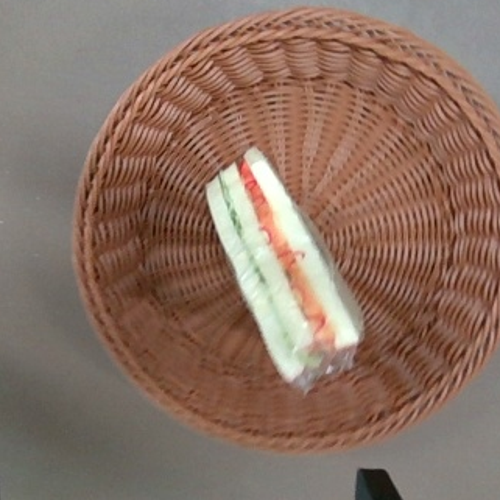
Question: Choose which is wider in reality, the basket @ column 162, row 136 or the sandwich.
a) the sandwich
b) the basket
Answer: b

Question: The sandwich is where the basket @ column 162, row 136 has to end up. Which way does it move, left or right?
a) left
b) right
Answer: b

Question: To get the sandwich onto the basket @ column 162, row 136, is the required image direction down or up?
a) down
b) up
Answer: b

